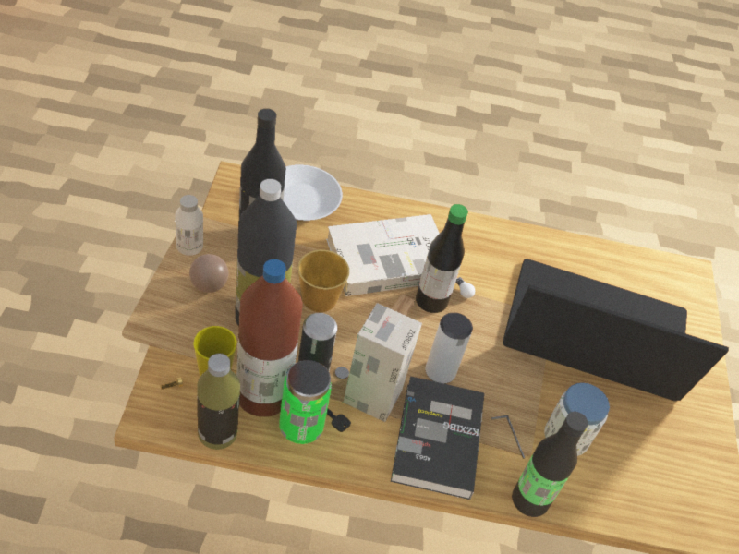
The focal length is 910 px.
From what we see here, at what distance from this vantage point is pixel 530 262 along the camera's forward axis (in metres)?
1.708

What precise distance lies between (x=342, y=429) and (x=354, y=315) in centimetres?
23.4

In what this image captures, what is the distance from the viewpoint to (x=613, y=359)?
4.941 feet

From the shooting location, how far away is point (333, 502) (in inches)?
84.93

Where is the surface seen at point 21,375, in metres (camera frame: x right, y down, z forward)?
(-0.870, 0.246, 2.264)

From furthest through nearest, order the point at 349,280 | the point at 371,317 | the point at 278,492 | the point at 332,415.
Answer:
the point at 278,492 → the point at 349,280 → the point at 332,415 → the point at 371,317

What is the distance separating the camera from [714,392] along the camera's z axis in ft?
5.195

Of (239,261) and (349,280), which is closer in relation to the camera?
(239,261)

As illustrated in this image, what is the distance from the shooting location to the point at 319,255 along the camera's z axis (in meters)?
1.567

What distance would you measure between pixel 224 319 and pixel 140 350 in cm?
90.0

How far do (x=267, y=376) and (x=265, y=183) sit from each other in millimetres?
284

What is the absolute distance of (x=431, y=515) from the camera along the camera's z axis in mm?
2171

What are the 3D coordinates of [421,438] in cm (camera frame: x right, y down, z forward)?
(8.1, 25.1, 141.1)

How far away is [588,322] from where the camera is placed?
1.438 meters

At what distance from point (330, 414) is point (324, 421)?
0.048 metres

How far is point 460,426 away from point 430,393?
7.3 cm

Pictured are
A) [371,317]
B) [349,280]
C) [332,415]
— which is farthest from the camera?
[349,280]

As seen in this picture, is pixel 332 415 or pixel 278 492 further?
pixel 278 492

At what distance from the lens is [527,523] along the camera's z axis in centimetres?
138.3

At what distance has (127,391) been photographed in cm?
227.5

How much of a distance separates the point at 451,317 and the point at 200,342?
39.5 centimetres

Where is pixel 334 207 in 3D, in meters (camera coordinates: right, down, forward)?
(-0.066, -0.132, 1.718)
